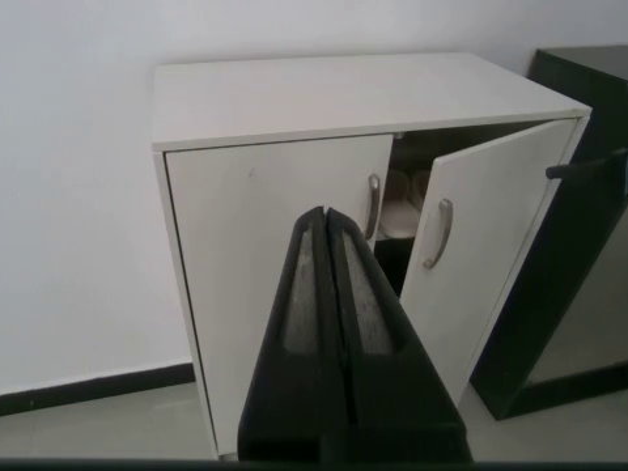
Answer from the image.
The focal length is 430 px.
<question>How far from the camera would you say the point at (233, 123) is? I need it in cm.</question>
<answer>43.1 cm</answer>
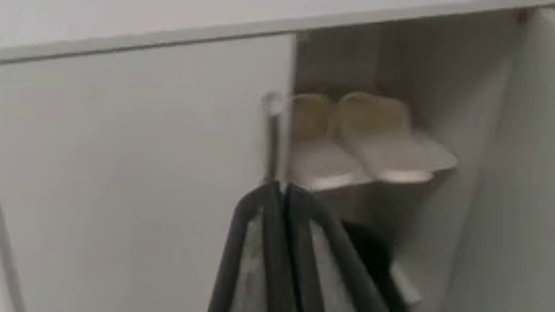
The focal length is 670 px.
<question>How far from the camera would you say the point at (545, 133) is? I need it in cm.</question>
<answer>63.8 cm</answer>
